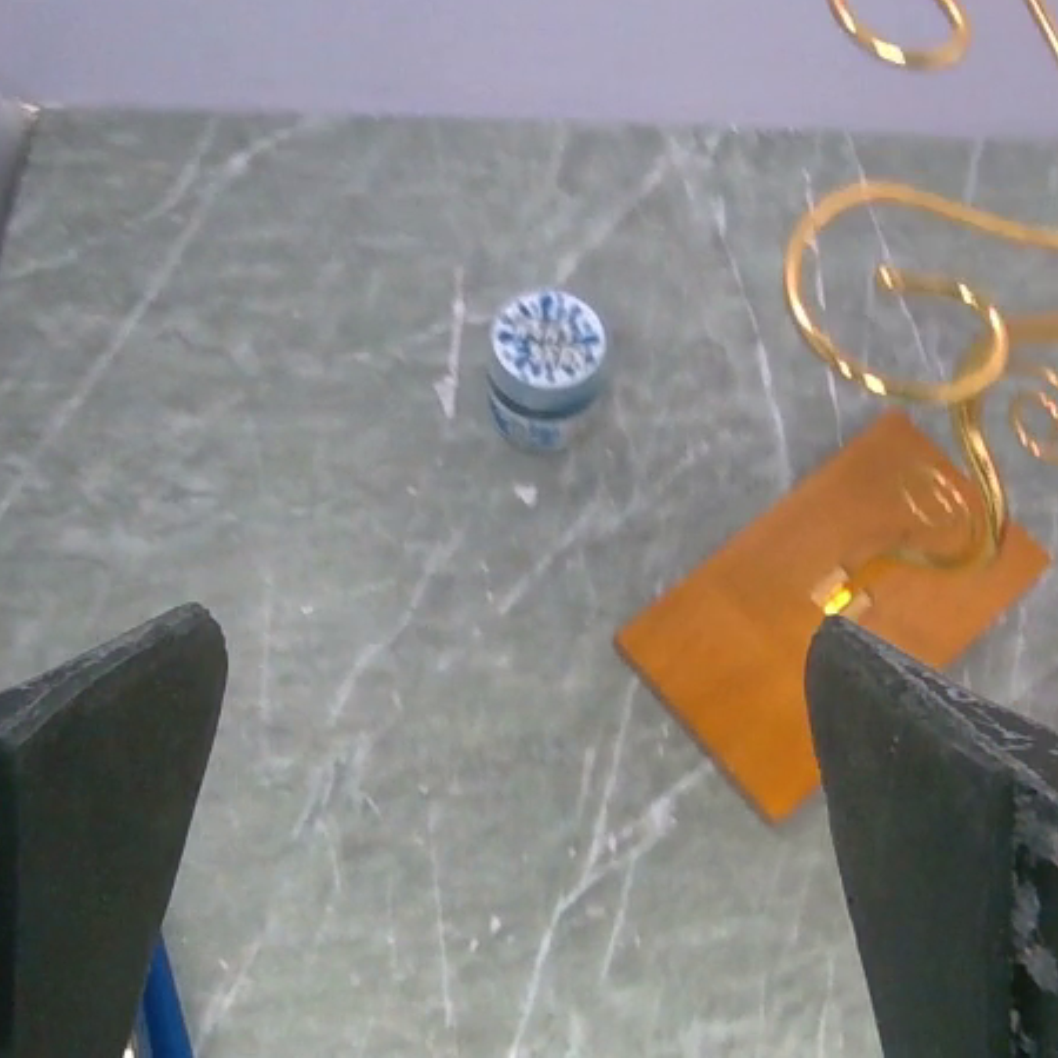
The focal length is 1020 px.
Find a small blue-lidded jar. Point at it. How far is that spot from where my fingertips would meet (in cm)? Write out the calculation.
Where the fingertips would meet: at (512, 620), depth ≈ 14.9 cm
Small blue-lidded jar: at (546, 335), depth ≈ 52.3 cm
Forward = object depth - fingertip depth = 52.3 - 14.9 = 37.4 cm
Right of the fingertips ≈ 0.2 cm
Down from the fingertips ≈ -10.2 cm
Distance = √(forward² + right² + down²) = √(37.4² + 0.2² + (-10.2)²) = 38.8 cm
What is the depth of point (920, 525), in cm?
54.5
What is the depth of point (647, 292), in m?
0.619
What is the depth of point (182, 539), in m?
0.545
